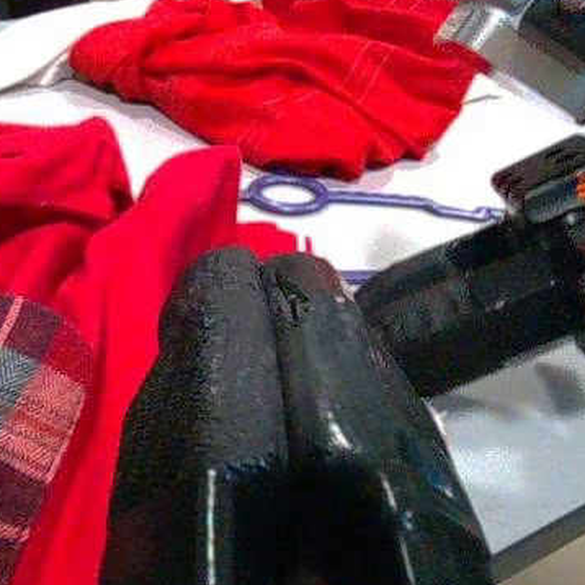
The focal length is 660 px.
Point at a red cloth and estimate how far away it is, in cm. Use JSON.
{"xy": [334, 82], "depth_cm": 42.2}
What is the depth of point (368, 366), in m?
0.065
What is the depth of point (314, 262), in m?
0.089
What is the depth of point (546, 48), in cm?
15.3
